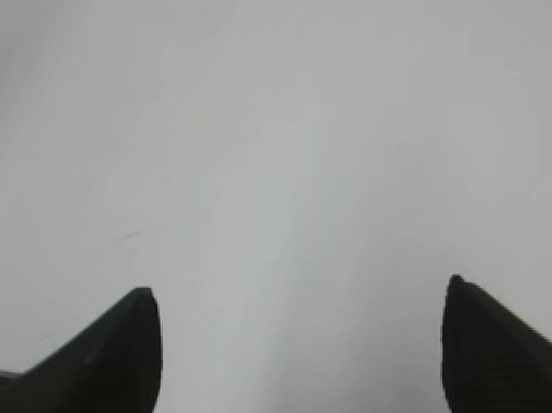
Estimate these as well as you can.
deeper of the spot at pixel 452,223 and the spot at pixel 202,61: spot at pixel 202,61
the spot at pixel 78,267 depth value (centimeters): 34.3
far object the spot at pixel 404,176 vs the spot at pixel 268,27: spot at pixel 268,27
